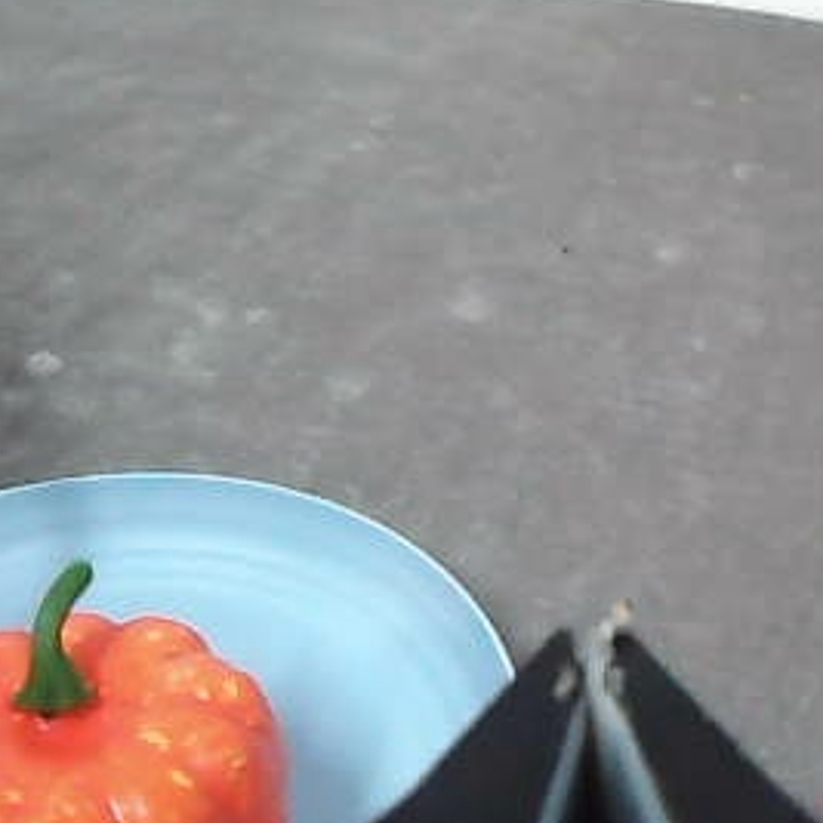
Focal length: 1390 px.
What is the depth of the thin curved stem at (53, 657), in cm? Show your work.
Real size: about 2.6 cm
Endpoints: (53, 581), (53, 716)
Size in the image = 716 - 581 = 135 px
Depth = focal length * real size / size in the image = 1390 * 2.6 / 135 = 26.8 cm
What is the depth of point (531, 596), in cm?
38.7
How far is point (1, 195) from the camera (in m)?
0.548
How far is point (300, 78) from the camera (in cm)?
65.5
